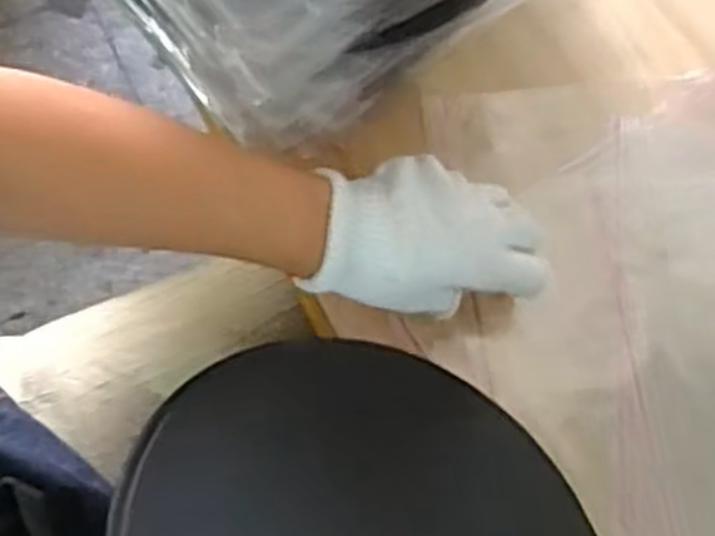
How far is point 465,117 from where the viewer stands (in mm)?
620

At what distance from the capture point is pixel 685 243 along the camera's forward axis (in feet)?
2.002

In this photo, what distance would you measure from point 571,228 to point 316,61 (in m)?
0.222

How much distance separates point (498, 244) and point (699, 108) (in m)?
0.205

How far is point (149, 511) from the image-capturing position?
55.8 cm

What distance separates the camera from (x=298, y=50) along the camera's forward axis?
46.1 centimetres

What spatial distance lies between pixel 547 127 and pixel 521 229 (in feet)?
0.381

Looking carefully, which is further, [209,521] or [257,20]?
[209,521]

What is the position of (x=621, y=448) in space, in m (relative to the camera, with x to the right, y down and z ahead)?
(0.152, 0.104, 0.574)

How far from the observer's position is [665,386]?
1.921 ft

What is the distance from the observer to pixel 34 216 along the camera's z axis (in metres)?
0.415

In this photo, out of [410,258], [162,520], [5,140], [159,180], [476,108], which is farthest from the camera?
[476,108]

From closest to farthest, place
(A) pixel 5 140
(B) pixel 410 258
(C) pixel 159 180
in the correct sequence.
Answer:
(A) pixel 5 140 < (C) pixel 159 180 < (B) pixel 410 258

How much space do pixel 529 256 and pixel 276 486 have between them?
0.669 ft

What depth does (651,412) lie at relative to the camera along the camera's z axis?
1.905 ft

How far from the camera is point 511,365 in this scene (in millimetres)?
588

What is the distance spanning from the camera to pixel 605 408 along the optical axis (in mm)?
582

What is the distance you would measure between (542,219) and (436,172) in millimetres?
118

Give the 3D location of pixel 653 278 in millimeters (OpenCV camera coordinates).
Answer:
(181, 6, 606)

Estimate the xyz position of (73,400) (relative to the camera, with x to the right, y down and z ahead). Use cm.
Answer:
(-17.4, 8.0, 57.1)

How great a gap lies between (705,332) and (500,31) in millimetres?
226

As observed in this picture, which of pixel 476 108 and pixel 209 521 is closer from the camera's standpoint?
pixel 209 521

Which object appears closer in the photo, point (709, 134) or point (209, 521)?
point (209, 521)
